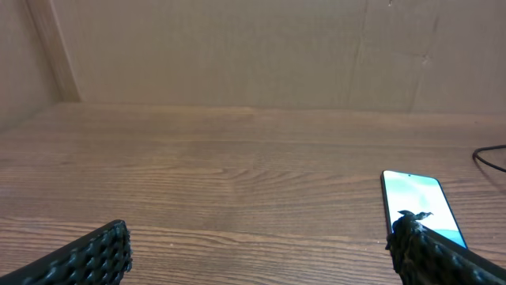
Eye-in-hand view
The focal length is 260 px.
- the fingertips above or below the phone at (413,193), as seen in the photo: below
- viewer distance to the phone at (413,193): 34.4 cm
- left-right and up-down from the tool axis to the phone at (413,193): 21.6 cm to the right, then 14.0 cm down
